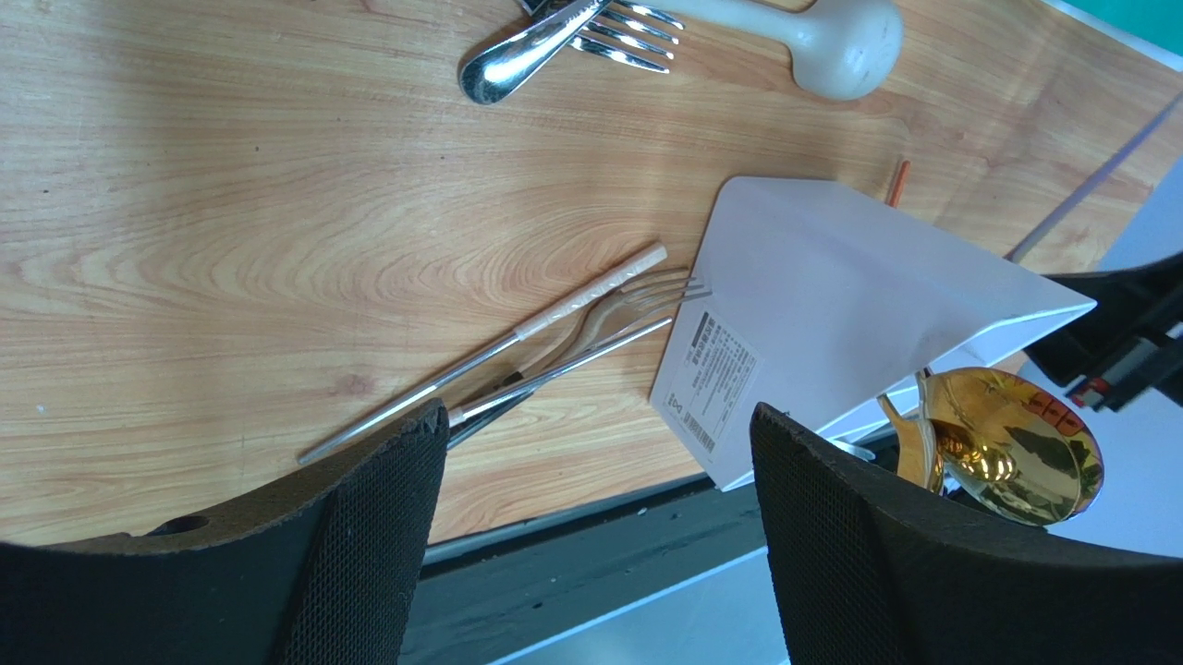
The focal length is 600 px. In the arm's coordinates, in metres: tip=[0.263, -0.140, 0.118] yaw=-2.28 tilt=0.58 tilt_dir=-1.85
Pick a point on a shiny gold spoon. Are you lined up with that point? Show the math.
Shiny gold spoon: at (1007, 444)
Going straight down, the gripper lands at: (446, 233)
Error right in the image: about 0.106 m
Error up in the image: about -0.021 m
Image right, in the arm's axes = (cos(yaw), sin(yaw)) = (cos(-2.28), sin(-2.28)) = (-0.651, -0.759)
Image up, in the arm's axes = (-sin(yaw), cos(yaw)) = (0.759, -0.651)
Move = error right * image right + error up * image up = 0.106 * (-0.651, -0.759) + (-0.021) * (0.759, -0.651) = (-0.085, -0.067) m
New position = tip + move = (0.263, -0.140) + (-0.085, -0.067) = (0.178, -0.207) m
Distance to move = sqrt((-0.085)^2 + (-0.067)^2) = 0.108 m
Lined up (within 0.02 m)? 0.108 >= 0.02, so no
